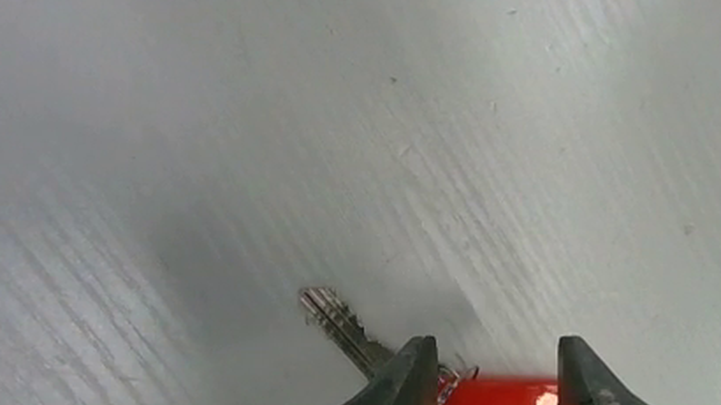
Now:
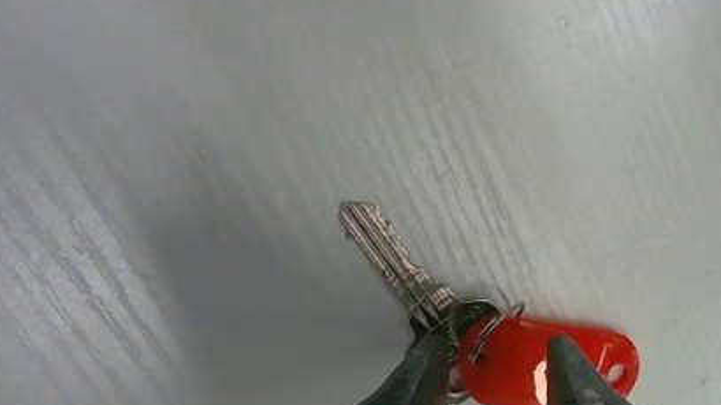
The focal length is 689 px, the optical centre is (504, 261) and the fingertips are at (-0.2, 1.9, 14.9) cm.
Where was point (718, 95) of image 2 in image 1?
[647, 153]
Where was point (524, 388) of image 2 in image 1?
out of view
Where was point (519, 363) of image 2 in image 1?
out of view
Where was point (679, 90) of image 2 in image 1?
[610, 153]
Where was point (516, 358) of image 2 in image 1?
out of view
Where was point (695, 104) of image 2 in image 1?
[626, 164]
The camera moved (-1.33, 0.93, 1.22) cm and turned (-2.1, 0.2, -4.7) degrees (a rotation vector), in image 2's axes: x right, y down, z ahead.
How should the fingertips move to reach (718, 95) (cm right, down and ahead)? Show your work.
In image 1: (647, 153)
Lens distortion: small
With the camera's turn undone = (647, 153) rotated by (2.1, -0.2, 4.7) degrees = (655, 139)
Parallax in x = 655 - 718 = -63 px
Pixels from centre = 655 - 504 = 151 px
Depth = (focal length · move right - pixels from centre · move ahead) / parallax = (689 · (-1.33) - 151 · 1.22) / (-63) = (-916.37 - 184.22) / (-63) = -1100.59 / (-63) = 17.5 cm
Right of the camera = (x - centre x) · depth / focal length = (718 - 504) · 17.5 / 689 = 5.4 cm
Down from the camera = (y - centre y) · depth / focal length = (95 - 261) · 17.5 / 689 = -4.2 cm
From the fingertips = (right, down, depth) - fingertips = (5.4, -4.2, 17.5) - (-0.2, 1.9, 14.9) = (5.6, -6.1, 2.6) cm
Between the fingers? no
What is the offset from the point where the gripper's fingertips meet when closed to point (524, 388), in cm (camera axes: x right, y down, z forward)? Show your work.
In image 1: out of view, so can't triangulate
Depth ≈ 15.5 cm
Right of the camera = (x - centre x) · depth / focal length = (524 - 504) · 15.5 / 689 = 0.4 cm
Down from the camera = (y - centre y) · depth / focal length = (388 - 261) · 15.5 / 689 = 2.9 cm
From the fingertips = (right, down, depth) - fingertips = (0.4, 2.9, 15.5) - (-0.2, 1.9, 14.9) = (0.6, 1.0, 0.6) cm
Between the fingers? maybe
